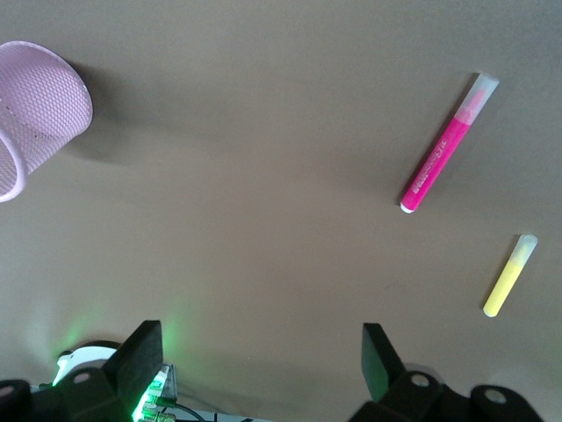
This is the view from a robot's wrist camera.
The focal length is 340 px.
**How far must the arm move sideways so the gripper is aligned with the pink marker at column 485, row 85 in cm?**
16.3 centimetres to the right, approximately.

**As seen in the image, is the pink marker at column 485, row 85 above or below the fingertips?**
The pink marker at column 485, row 85 appears above the fingertips in the image.

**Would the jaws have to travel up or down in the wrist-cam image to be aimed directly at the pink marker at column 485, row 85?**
That's a move up.

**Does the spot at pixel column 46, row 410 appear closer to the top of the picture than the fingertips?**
No.

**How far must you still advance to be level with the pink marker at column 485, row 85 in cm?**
Around 10.5 centimetres to go.

